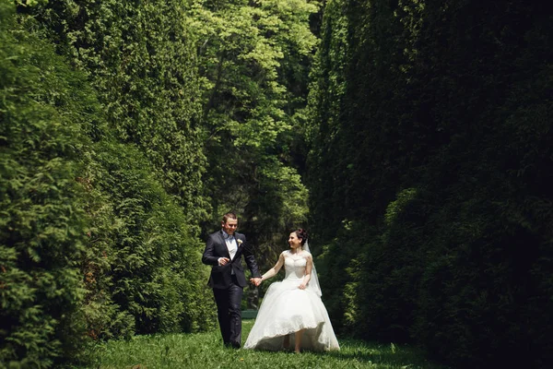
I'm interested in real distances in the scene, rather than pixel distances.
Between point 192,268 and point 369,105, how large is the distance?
5.84m

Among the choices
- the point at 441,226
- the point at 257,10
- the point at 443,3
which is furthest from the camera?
the point at 257,10

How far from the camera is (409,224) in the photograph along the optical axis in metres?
13.9

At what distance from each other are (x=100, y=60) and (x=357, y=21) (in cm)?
1015

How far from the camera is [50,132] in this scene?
24.1 ft

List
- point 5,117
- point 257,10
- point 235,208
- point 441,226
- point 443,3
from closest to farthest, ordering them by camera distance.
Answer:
point 5,117, point 441,226, point 443,3, point 257,10, point 235,208

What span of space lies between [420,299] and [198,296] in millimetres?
8380

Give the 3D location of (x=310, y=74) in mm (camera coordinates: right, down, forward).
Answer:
(1391, -4554, 31016)

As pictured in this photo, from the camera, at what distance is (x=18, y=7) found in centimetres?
1177

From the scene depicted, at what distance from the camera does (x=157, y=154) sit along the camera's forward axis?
17172mm

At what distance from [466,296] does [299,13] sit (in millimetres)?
25869

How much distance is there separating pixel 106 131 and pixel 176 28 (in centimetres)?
753

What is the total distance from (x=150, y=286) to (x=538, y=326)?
7.97m

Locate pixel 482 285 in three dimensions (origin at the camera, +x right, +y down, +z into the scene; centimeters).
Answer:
(240, 118, 874)

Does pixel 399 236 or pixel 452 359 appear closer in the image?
pixel 452 359

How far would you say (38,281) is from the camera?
6.46 metres

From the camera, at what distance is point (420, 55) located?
15.0 m

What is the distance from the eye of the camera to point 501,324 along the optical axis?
8250 mm

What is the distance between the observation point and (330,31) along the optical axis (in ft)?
91.2

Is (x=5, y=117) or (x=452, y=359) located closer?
(x=5, y=117)

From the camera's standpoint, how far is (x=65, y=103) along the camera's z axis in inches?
445

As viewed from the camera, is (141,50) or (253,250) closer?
(141,50)

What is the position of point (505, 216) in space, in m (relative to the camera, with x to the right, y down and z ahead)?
(2.50, 0.35, 8.19)
